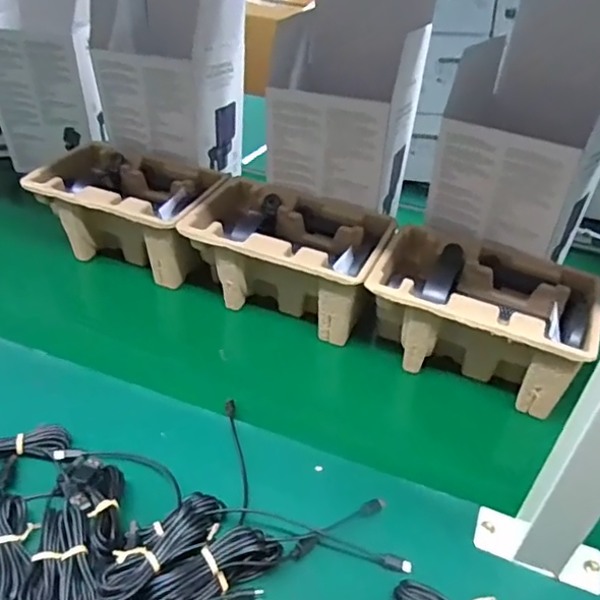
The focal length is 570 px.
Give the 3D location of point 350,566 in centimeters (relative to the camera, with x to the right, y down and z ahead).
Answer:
(4.0, 21.4, 46.0)

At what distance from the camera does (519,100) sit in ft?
2.296

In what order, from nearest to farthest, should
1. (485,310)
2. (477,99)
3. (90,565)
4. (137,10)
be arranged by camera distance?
1. (90,565)
2. (485,310)
3. (477,99)
4. (137,10)

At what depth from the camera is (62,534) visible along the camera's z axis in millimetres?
443

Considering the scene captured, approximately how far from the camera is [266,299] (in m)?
0.714

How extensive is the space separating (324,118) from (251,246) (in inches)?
7.22

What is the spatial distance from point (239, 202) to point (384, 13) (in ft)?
0.953

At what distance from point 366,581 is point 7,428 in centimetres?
41.4

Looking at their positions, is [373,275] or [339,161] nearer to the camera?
[373,275]

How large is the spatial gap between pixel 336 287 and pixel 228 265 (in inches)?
5.34

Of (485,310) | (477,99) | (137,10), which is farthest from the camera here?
(137,10)

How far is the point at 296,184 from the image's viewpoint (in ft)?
2.393

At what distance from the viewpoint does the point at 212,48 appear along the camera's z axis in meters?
0.744

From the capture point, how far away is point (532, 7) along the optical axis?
64.0cm

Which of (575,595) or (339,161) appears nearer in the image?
(575,595)

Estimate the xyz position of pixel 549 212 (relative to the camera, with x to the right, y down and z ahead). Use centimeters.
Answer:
(26.7, -9.4, 61.5)

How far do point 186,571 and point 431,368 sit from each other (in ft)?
1.146

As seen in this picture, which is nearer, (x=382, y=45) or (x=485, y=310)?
(x=485, y=310)

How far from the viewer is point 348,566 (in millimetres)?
460

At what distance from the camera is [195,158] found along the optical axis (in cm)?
79.6

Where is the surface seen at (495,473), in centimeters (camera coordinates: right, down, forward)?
(21.4, 19.0, 62.9)

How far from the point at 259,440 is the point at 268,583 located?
0.135 metres

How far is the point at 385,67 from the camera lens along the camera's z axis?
28.96 inches
